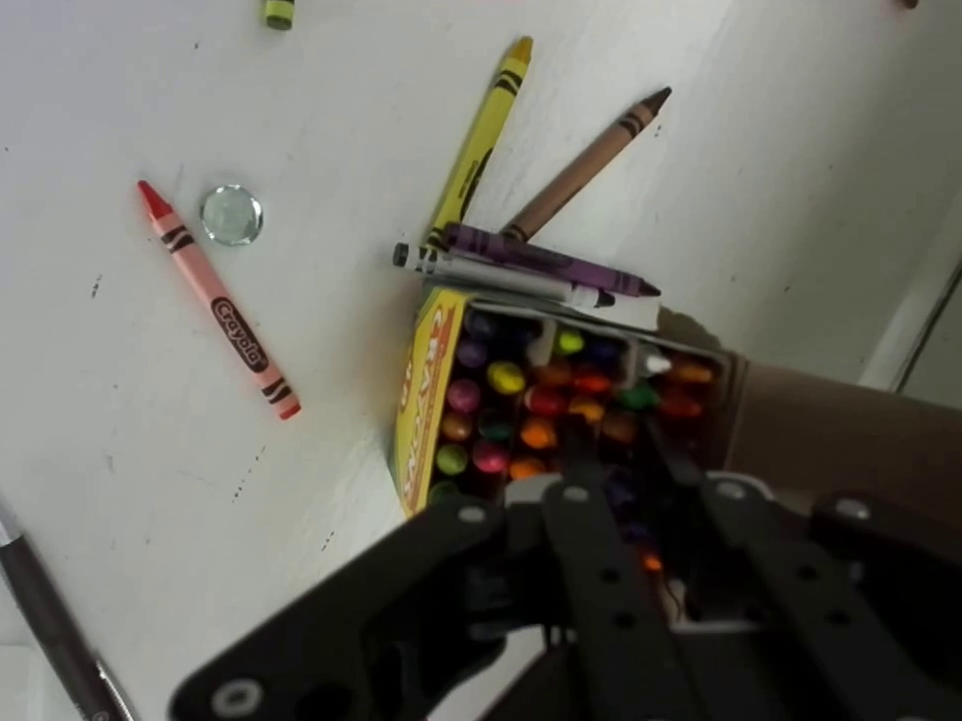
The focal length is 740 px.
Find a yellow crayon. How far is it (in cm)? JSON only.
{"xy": [481, 141], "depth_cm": 25.7}
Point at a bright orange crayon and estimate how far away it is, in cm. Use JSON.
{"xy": [173, 233], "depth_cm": 24.0}
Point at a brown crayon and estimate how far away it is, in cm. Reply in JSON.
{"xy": [610, 143], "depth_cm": 26.9}
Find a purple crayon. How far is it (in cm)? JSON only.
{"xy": [472, 241], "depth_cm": 25.4}
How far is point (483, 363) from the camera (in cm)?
18.8
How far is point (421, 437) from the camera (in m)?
0.216
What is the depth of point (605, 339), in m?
0.174
